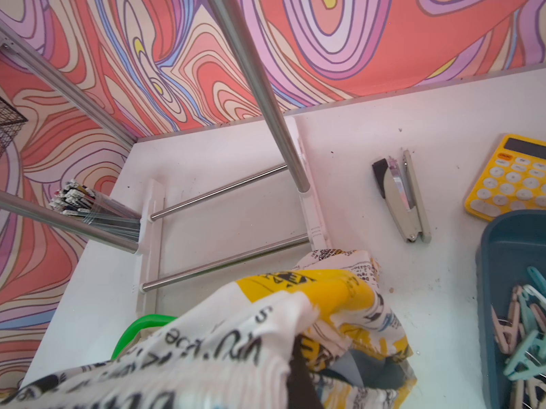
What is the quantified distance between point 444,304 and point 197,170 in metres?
0.59

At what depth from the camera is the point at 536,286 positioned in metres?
0.29

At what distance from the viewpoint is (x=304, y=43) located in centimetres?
48.6

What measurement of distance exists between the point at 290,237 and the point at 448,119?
36.8 cm

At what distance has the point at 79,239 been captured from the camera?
2.302ft

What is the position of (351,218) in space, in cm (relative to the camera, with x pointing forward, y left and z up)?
(42.2, -14.5, -2.4)

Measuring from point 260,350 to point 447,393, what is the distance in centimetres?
36.5

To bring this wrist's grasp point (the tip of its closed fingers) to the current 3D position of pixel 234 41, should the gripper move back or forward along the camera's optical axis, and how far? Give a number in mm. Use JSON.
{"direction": "forward", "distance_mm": 116}

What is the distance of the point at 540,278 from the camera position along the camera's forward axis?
28.9 centimetres

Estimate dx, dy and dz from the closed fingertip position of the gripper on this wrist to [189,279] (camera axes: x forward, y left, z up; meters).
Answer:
(0.394, 0.178, -0.100)

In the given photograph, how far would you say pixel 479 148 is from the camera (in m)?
0.39

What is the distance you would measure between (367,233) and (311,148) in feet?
0.74

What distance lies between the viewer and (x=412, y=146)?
439mm

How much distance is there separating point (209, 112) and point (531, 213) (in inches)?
27.45

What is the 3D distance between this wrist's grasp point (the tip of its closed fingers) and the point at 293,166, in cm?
28.8

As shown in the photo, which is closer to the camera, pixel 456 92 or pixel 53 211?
pixel 53 211

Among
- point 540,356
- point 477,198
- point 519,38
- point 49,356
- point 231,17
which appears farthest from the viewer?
point 49,356

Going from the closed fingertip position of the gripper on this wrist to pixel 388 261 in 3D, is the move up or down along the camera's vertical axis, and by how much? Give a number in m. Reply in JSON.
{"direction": "down", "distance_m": 0.036}

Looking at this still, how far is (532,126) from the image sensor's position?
37.9cm

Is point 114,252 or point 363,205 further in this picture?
point 114,252

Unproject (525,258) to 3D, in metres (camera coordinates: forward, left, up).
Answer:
(0.307, -0.336, -0.067)

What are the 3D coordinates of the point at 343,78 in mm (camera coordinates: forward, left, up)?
(531, -163, 272)

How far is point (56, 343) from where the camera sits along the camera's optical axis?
1.798 feet

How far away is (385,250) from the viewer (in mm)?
379

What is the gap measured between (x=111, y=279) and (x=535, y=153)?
86.7cm

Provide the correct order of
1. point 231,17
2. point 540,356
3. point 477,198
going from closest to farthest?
point 231,17 → point 540,356 → point 477,198

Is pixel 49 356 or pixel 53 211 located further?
pixel 49 356
